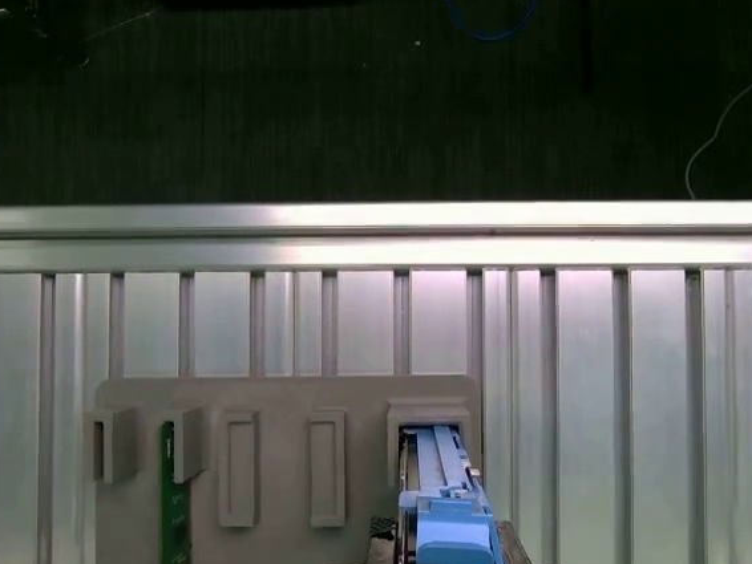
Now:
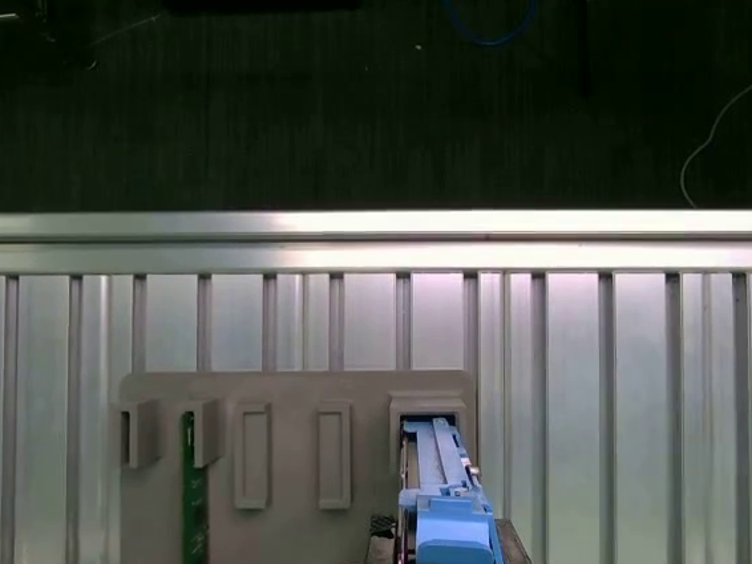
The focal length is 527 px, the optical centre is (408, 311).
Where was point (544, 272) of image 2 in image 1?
[553, 269]
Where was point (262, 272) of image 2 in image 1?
[249, 270]
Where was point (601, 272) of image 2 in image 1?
[615, 269]
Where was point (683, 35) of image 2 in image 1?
[687, 30]
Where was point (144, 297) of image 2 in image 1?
[122, 297]
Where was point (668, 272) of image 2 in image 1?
[688, 268]
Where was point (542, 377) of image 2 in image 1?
[552, 382]
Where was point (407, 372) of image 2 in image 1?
[406, 377]
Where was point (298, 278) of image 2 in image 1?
[288, 275]
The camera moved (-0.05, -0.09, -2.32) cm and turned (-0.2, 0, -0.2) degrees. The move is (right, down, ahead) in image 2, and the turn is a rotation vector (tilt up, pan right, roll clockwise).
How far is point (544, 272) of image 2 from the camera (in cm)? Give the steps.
Match in image 1: (553, 269)
Lens distortion: small
Corrected for the turn = (553, 269) rotated by (0.2, 0, 0.2) degrees = (553, 268)
Parallax in x = 553 - 544 = 9 px, too small to triangulate
Depth: about 30.9 cm
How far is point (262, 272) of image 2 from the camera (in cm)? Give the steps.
Match in image 1: (249, 270)
Lens distortion: small
Corrected for the turn = (249, 270) rotated by (0.2, 0, 0.2) degrees = (249, 268)
Parallax in x = 249 - 262 = -13 px
Pixels from centre = 249 - 408 = -159 px
Depth = (focal length * move right - pixels from centre * move ahead) / parallax = (527 * (-0.05) - (-159) * (-2.32)) / (-13) = (-26.35 - 368.88) / (-13) = -395.23 / (-13) = 30.4 cm
